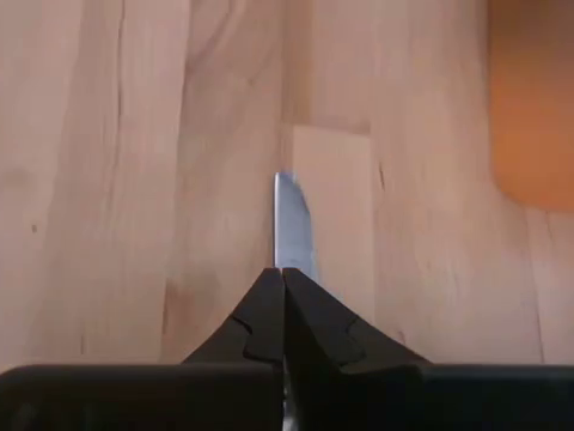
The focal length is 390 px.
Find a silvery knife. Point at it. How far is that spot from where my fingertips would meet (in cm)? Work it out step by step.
Where the fingertips would meet: at (287, 283), depth ≈ 10.9 cm
Silvery knife: at (291, 228), depth ≈ 17.0 cm
Forward = object depth − fingertip depth = 17.0 − 10.9 = 6.1 cm
Right of the fingertips ≈ 0.8 cm
Down from the fingertips ≈ -1.4 cm
Straight-line distance = √(forward² + right² + down²) = √(6.1² + 0.8² + (-1.4)²) = 6.3 cm
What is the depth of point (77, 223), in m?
0.149
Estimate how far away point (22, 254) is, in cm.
14.2
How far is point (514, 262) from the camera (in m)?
0.196
